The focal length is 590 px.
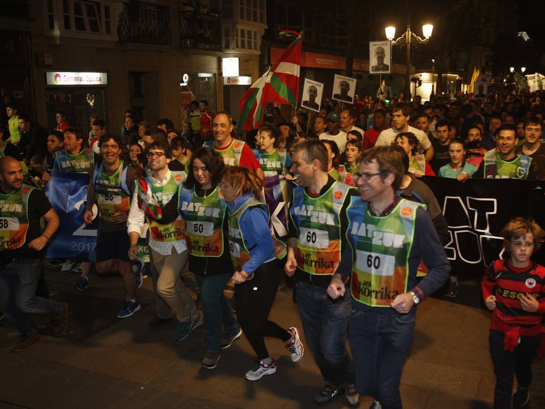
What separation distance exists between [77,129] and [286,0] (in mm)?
27568

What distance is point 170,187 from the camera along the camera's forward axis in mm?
5879

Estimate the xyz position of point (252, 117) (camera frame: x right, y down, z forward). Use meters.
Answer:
(-0.32, -1.43, 9.77)

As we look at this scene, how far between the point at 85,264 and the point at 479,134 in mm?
6070

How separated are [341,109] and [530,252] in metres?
11.4

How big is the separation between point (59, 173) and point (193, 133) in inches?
342

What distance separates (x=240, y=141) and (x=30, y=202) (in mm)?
2900

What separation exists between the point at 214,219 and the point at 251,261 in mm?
798

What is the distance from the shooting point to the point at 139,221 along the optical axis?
6006mm

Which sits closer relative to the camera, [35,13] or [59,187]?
[59,187]

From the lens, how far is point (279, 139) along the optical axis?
393 inches

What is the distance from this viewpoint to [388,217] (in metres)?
3.71

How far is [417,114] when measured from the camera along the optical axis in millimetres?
15114

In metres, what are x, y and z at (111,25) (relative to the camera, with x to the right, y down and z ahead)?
(-5.56, -6.17, 20.51)

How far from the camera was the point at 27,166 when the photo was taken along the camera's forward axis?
1026 centimetres

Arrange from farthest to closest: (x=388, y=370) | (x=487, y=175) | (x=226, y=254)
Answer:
(x=487, y=175) > (x=226, y=254) > (x=388, y=370)

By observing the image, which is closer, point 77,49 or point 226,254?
point 226,254

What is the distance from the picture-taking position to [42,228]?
827 centimetres

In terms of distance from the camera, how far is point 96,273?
863 cm

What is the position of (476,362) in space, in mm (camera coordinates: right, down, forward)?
(1891, 1469, 5466)

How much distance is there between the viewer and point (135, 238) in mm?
5823

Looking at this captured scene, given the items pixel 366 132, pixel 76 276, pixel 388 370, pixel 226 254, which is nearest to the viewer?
pixel 388 370

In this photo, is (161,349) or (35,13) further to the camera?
(35,13)
